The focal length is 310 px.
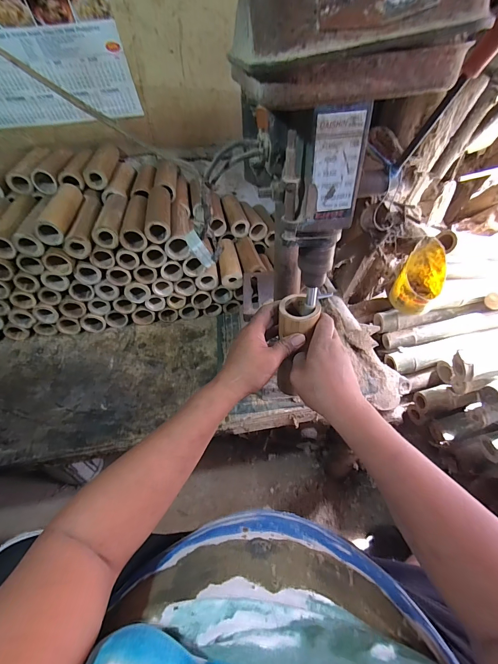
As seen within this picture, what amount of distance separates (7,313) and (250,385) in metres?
0.67

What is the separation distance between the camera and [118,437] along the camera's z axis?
2.002 ft

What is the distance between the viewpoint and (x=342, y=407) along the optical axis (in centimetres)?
36.2

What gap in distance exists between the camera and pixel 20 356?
0.76m

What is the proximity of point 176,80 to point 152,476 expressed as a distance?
2.784 ft

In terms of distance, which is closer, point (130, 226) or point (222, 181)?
point (130, 226)

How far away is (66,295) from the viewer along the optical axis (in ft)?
2.39

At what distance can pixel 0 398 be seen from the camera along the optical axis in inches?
26.81

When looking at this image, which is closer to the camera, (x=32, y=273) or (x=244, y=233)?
(x=32, y=273)

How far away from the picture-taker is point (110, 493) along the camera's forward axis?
0.33 metres

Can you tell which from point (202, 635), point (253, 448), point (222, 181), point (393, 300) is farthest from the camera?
point (253, 448)

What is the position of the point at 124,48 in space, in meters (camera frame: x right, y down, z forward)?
(-0.267, -0.606, 0.667)

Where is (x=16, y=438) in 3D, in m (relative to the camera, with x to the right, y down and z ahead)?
(-0.460, 0.210, 0.618)

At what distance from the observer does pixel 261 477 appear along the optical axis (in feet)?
3.44

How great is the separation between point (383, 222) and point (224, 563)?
0.65 meters

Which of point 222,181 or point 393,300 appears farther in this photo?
point 222,181

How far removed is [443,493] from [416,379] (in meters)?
0.57

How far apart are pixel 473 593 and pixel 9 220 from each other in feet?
2.99

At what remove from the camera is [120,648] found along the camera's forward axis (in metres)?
0.24

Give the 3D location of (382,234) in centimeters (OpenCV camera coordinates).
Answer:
(27.8, -20.2, 65.0)

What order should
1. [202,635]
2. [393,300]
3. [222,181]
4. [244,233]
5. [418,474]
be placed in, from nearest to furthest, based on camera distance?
[202,635] → [418,474] → [393,300] → [244,233] → [222,181]

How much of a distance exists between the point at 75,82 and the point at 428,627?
1.12 metres

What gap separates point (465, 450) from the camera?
2.458 ft
